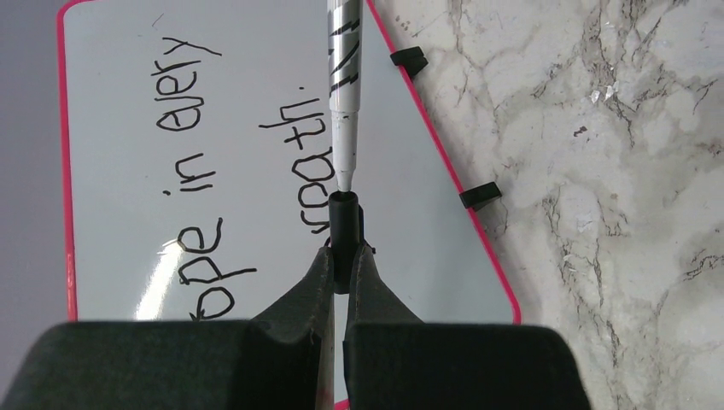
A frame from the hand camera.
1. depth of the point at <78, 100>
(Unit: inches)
From the lens, the point at <78, 100> is about 12.1 in away.
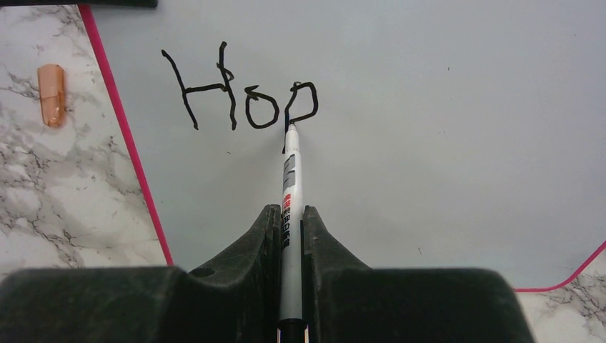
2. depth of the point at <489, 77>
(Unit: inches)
From the lens, the point at <489, 77> is about 7.5 in away.
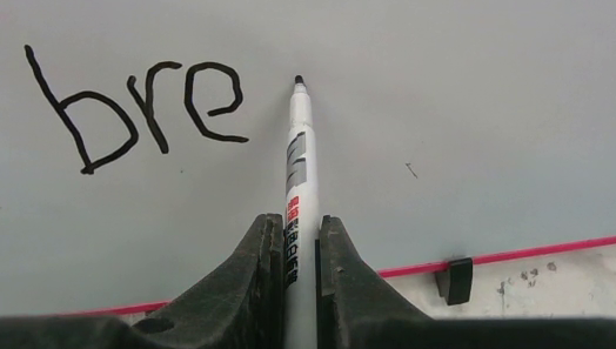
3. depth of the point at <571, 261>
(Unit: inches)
From the lens, the point at <571, 261> is about 12.1 in away.
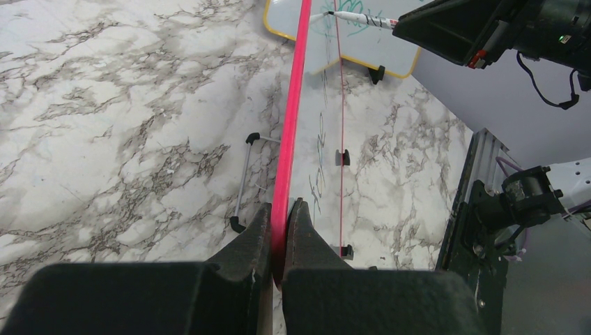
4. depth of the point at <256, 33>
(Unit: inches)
From the lens, the point at <256, 33> is about 22.5 in away.
